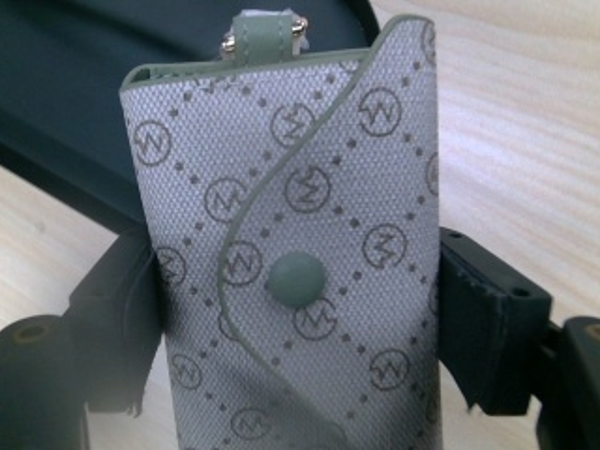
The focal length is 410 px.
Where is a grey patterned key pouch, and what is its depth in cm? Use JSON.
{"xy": [284, 141], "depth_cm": 7.1}
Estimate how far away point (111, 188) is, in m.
0.220
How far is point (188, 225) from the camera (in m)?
0.076
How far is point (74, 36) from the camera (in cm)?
21.6
